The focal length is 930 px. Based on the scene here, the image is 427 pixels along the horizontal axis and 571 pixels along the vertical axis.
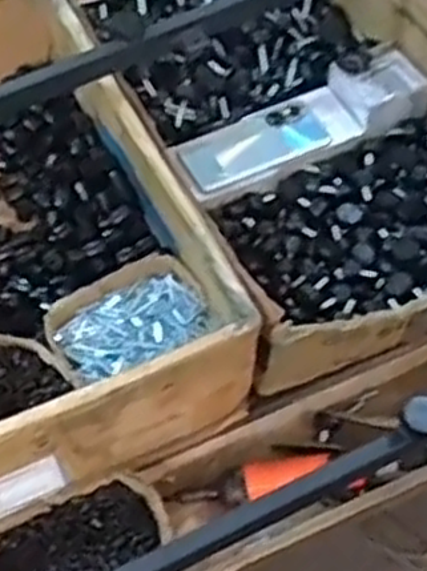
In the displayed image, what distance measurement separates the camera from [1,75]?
115.0cm

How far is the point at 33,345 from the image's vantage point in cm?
89.4

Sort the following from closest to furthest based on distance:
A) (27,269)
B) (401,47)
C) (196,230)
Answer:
(196,230), (27,269), (401,47)

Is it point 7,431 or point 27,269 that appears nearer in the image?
point 7,431

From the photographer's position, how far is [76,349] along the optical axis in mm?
911

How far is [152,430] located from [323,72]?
0.503m

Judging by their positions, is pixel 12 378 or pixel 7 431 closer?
pixel 7 431

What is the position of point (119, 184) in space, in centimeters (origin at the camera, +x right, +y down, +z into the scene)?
(-10.7, -11.3, 104.7)

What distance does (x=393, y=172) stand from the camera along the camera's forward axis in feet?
3.464

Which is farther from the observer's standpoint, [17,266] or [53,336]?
[17,266]

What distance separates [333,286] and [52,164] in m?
0.369

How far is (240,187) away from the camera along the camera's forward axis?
102.3cm

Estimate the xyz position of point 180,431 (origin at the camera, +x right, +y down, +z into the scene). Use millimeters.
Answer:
(-32, 140, 885)

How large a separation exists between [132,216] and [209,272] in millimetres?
195

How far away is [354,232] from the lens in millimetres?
1025

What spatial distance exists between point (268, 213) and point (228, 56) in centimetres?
26.8

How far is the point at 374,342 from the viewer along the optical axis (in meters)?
0.912

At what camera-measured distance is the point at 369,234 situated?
102.4cm

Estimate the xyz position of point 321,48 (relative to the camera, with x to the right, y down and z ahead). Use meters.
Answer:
(0.132, -0.292, 1.179)

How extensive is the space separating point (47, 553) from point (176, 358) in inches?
8.93

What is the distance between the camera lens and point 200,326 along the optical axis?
0.910 m

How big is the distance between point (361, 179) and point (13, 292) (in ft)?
1.317

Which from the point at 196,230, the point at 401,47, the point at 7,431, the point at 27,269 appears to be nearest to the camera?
the point at 7,431
